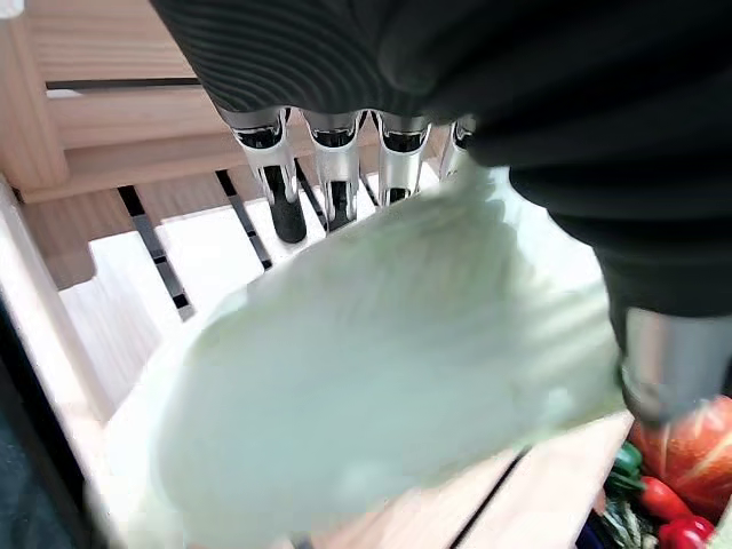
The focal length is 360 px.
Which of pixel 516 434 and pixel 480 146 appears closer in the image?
pixel 480 146

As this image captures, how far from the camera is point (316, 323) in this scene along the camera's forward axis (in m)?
0.106

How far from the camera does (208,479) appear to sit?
12.4 centimetres

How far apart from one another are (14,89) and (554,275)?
0.885ft

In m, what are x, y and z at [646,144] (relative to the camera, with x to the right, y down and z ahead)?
(0.040, -0.022, 0.053)

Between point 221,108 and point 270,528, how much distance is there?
13.6cm

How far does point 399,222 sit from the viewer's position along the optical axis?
0.098 metres

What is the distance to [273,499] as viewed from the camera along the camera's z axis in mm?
125

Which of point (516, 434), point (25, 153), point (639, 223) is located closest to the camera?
point (639, 223)

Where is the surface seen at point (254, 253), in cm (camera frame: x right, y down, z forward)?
(-11.9, -4.2, 35.5)

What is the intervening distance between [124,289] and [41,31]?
0.567 feet

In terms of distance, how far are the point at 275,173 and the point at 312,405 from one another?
91mm

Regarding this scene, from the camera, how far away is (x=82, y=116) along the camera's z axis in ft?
0.795

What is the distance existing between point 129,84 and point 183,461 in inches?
9.90

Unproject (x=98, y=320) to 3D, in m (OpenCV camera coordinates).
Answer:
(-0.208, 0.019, 0.272)

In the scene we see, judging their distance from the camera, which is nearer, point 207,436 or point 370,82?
point 370,82

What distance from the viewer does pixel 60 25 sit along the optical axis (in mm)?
182

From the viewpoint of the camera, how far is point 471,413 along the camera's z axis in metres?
0.106

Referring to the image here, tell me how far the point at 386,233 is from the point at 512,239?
3.3cm

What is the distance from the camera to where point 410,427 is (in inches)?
4.40

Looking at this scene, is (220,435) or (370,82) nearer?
(370,82)

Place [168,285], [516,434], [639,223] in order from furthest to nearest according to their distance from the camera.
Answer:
[168,285], [516,434], [639,223]

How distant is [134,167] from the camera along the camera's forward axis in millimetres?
303
